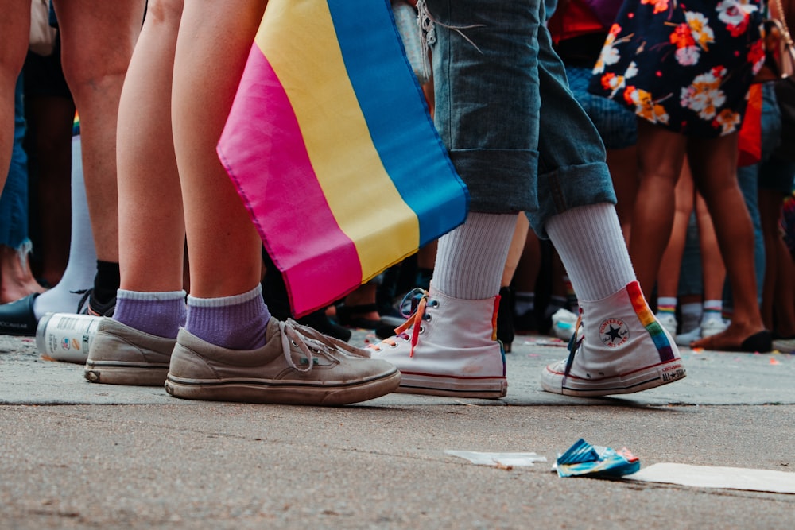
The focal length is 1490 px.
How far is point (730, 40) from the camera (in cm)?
334.9
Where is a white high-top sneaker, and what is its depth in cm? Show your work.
Pixel: (616, 350)
Endpoints: (541, 384), (664, 329)
Span in pixels = sqrt((664 - 541)**2 + (384 - 329)**2) = 135 px
Actual span ~ 18.2 cm
Distance = focal length * actual span / span in pixels = 1490 * 18.2 / 135 = 200.9 cm
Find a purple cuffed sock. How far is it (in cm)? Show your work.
Pixel: (230, 319)
Endpoints: (188, 319), (269, 319)
Span in pixels = 269 - 188 = 81 px
Actual span ~ 9.6 cm
Distance = focal length * actual span / span in pixels = 1490 * 9.6 / 81 = 176.6 cm
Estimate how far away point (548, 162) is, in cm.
200.2
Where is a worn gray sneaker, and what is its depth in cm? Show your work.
Pixel: (278, 370)
Endpoints: (170, 369), (399, 372)
Span in pixels = sqrt((399 - 170)**2 + (372 - 369)**2) = 229 px
Actual span ~ 27.3 cm
Distance = focal length * actual span / span in pixels = 1490 * 27.3 / 229 = 177.6 cm
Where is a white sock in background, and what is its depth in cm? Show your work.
Pixel: (76, 249)
Endpoints: (63, 312), (79, 137)
Span in pixels = sqrt((79 - 63)**2 + (312 - 137)**2) = 176 px
Actual span ~ 29.8 cm
Distance = focal length * actual span / span in pixels = 1490 * 29.8 / 176 = 252.3 cm
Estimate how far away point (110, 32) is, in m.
2.383
